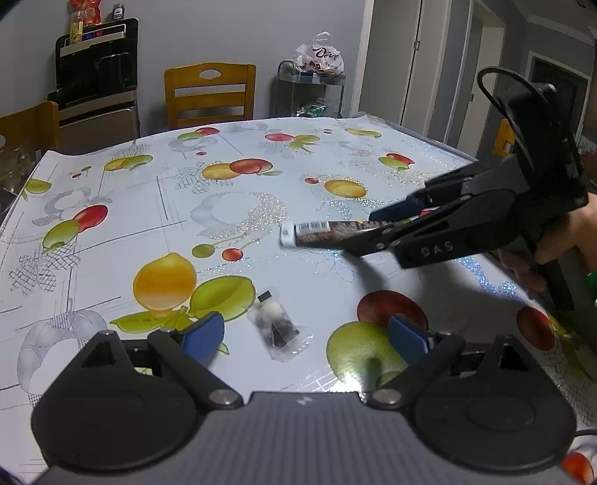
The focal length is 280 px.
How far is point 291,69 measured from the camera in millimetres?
1173

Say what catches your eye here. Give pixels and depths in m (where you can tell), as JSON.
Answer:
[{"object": "shopping bag", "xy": [319, 56], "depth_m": 1.127}, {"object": "table", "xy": [261, 157], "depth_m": 0.412}, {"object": "black water dispenser", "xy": [98, 75]}]

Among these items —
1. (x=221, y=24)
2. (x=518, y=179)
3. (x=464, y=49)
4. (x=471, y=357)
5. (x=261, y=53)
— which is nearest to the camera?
(x=471, y=357)

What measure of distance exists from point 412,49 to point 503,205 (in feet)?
8.586

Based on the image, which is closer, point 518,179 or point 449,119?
point 518,179

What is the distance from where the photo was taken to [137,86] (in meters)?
0.911

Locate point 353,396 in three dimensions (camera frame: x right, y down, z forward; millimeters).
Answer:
(12, 36, 61)

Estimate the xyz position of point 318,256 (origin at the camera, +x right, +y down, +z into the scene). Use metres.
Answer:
(0.013, 0.006, 0.239)

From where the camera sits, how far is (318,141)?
1.663 ft

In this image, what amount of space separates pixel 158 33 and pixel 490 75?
11.005ft

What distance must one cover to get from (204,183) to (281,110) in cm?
128.4

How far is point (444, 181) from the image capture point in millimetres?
222

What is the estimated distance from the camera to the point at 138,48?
2.785 feet

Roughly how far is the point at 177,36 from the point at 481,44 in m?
3.304

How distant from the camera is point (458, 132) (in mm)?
2771

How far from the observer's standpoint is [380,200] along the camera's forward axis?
334mm

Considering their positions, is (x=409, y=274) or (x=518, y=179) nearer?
(x=518, y=179)

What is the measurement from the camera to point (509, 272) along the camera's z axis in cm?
24.5
